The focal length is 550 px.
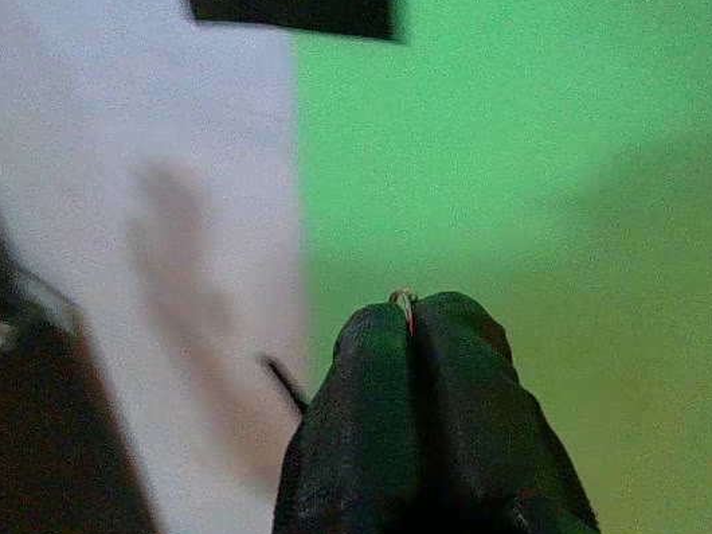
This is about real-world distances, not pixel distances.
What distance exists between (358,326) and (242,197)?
195 mm

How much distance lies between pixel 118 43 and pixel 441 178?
192 millimetres

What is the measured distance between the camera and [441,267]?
201 millimetres

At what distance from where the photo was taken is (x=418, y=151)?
0.604 feet

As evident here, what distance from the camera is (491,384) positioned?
0.221 feet

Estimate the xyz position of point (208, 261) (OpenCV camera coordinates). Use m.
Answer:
(-0.087, -0.003, 0.319)

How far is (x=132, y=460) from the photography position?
66.7cm

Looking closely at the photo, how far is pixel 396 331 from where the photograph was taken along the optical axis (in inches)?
3.17

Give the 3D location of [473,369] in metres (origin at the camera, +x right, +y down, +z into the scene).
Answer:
(0.015, 0.013, 0.069)

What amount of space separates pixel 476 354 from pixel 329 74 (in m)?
0.148

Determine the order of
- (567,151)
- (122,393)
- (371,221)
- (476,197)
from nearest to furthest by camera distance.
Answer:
1. (567,151)
2. (476,197)
3. (371,221)
4. (122,393)

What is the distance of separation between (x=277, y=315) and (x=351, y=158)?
0.393 ft

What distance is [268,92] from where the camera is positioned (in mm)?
219

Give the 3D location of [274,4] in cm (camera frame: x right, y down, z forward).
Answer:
(-2.9, -9.5, 19.5)

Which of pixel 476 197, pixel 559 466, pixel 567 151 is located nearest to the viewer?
pixel 559 466

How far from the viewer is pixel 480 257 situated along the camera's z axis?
187 mm

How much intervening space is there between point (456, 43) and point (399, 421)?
0.422 ft

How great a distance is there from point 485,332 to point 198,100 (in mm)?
211

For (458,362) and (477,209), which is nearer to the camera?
(458,362)

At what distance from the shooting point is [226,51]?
0.224 m

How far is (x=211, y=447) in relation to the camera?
1.545 ft

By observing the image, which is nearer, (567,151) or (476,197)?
(567,151)

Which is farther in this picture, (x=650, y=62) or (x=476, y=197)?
(x=476, y=197)
